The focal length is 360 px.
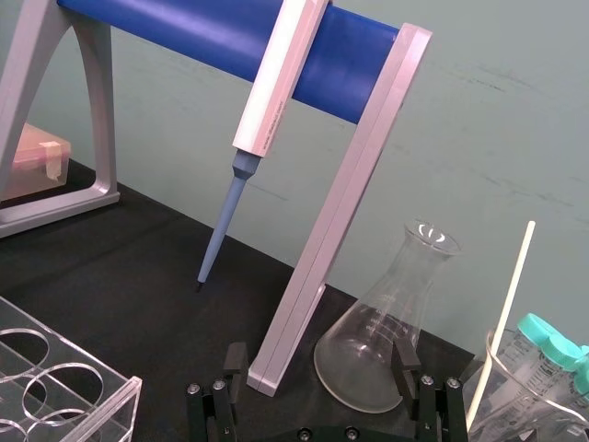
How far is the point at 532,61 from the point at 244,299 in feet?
1.664

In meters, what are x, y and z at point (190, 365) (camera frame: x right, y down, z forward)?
(-0.084, 0.107, 0.279)

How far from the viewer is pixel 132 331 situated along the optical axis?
288 millimetres

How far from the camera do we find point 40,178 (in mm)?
405

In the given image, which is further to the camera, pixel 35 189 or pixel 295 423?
pixel 35 189

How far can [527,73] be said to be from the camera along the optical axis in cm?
50.8

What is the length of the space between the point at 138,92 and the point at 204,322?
2.027ft

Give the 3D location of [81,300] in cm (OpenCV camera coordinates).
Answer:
(-18.0, 6.1, 29.8)

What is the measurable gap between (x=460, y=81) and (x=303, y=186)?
30.9 centimetres

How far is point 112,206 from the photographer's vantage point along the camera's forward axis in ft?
1.427

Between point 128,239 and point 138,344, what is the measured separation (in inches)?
5.80

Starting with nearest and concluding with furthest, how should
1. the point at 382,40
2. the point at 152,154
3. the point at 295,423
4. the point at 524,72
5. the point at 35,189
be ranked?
the point at 382,40 < the point at 295,423 < the point at 35,189 < the point at 524,72 < the point at 152,154

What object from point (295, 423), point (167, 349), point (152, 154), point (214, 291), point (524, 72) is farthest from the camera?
point (152, 154)

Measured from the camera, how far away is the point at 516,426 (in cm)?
24.6

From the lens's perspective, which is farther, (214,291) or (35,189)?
(35,189)

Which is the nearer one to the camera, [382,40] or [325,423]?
[382,40]

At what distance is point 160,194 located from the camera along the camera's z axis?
821 mm

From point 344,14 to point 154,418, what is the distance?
0.978 ft

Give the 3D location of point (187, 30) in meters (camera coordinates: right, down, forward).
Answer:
(-0.081, -0.144, 0.263)

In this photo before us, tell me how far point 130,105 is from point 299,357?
0.688 meters

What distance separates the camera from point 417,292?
0.852ft

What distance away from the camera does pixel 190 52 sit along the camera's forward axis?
26.7 centimetres

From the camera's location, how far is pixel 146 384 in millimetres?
253
